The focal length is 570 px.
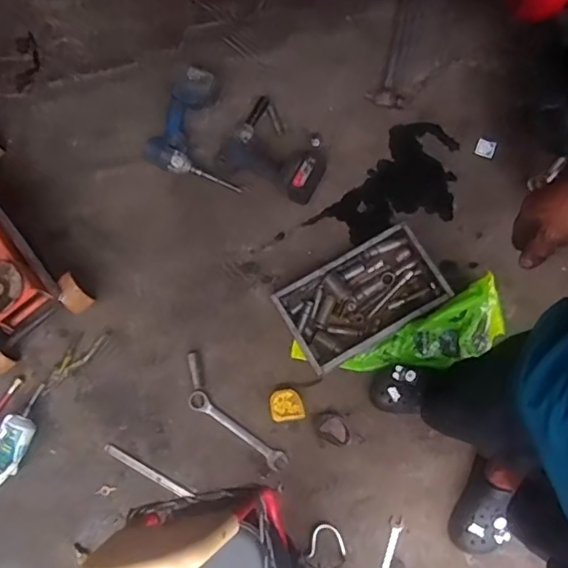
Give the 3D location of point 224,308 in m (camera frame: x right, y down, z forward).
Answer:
(-0.135, 0.057, 1.298)

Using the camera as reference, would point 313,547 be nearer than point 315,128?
Yes

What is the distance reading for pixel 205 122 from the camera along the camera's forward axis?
4.546 feet

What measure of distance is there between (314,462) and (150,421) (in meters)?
0.375

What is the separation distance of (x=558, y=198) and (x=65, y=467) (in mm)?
1114

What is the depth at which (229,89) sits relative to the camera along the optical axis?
1.375 metres

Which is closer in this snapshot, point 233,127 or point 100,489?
point 100,489

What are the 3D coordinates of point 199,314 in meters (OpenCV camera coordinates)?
(-0.192, 0.070, 1.291)

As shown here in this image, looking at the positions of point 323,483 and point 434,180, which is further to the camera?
point 434,180

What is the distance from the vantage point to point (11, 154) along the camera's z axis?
1.370 meters

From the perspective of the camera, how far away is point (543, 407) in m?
0.521

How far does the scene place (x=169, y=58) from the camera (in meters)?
1.368

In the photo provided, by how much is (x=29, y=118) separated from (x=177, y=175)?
0.395m

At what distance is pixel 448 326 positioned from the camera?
1.237m

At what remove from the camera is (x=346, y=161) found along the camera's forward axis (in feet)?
4.512

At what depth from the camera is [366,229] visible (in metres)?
1.317

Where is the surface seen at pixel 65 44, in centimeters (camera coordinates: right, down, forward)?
(-54.9, -60.3, 142.7)

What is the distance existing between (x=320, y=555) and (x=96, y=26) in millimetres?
1342

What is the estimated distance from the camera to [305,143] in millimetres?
1391

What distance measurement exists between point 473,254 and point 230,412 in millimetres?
660

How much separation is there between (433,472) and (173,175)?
0.895 m
